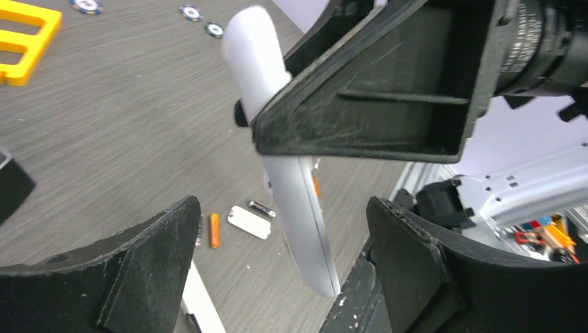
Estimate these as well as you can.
**When you look at this picture and think about how far things are from the camera, which would you say is nearer, the surface at 286,88 or the surface at 460,209?**
The surface at 286,88

**Please report the distance between the lens and the surface at 378,91. Use centimeters. Round it.**
11 centimetres

**Is the surface at 342,295 nearer to the point the photo was taken from than the surface at 536,102?**
Yep

**Quick one: depth of the surface at 114,304? Use centimeters. Round it.**
7 centimetres

**Find the depth of the surface at 499,206. Use centimeters. Round it.**
40 centimetres

**distance the surface at 378,91 and the surface at 114,304
Use centimeters. Round it.**
11 centimetres

